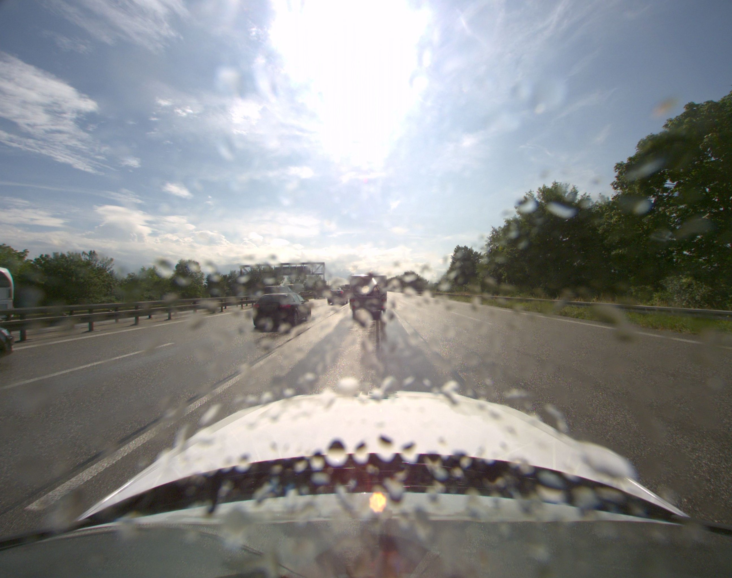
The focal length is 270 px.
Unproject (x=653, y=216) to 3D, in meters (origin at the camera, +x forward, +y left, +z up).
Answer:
(12.89, -13.29, 3.30)

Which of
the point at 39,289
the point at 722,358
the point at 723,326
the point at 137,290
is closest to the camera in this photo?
the point at 722,358

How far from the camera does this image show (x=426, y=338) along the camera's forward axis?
8.46 metres

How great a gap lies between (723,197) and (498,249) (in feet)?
69.9

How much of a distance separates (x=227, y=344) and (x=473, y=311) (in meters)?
14.7

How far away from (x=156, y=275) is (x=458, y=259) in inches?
2438

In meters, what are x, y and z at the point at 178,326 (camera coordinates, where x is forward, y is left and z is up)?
(11.72, 8.25, -1.66)

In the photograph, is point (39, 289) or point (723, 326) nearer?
point (723, 326)

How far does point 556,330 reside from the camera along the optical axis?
9532mm

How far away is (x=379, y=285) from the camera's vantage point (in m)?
15.3

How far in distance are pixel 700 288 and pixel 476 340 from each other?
35.6 ft

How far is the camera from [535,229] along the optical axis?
2154cm

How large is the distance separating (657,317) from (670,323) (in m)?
0.60

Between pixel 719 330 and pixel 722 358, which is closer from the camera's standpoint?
pixel 722 358

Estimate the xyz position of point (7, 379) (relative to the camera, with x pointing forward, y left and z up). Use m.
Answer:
(4.76, 6.32, -1.58)

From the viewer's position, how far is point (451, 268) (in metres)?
48.5

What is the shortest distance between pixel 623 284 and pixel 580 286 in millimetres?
2875

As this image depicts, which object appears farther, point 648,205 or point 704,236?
point 648,205

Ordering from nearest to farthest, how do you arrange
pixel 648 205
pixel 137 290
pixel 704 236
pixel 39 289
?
pixel 704 236 < pixel 648 205 < pixel 39 289 < pixel 137 290

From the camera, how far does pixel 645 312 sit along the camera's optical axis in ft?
35.6

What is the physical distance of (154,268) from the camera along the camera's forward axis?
58.2 metres

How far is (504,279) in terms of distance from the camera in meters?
30.9

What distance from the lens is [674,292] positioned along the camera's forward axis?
40.6ft
